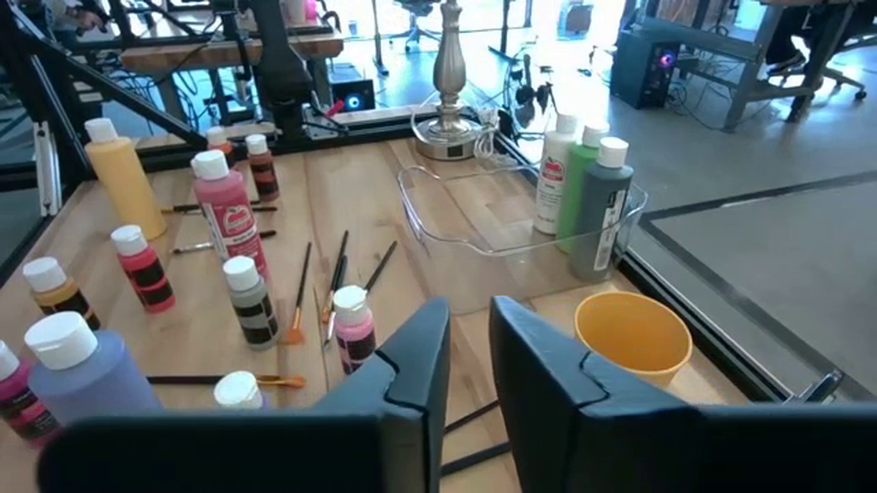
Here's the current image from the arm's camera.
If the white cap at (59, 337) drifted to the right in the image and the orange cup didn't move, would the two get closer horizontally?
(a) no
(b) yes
b

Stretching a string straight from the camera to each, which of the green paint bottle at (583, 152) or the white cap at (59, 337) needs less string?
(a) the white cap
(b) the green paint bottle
a

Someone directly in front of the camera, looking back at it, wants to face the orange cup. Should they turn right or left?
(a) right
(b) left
b

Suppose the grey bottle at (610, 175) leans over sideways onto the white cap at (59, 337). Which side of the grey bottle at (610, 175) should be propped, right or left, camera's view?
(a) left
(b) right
a

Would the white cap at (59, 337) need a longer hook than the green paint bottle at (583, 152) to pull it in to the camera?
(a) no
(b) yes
a

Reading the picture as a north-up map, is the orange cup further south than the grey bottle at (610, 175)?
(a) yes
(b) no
a

